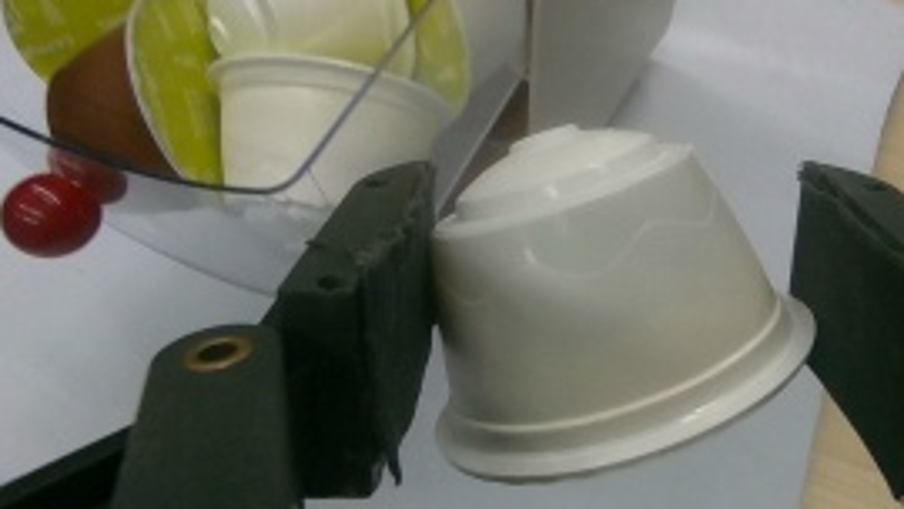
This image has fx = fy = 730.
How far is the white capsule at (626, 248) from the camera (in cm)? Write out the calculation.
Actual span ≈ 4.0 cm
Edge pixels: (626, 132), (626, 463)
Span in the image = 463 − 132 = 331 px
Depth = focal length × actual span / span in the image = 730 × 4.0 / 331 = 8.8 cm
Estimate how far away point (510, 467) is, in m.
0.081
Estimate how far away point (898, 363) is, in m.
0.076
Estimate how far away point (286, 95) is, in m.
0.143
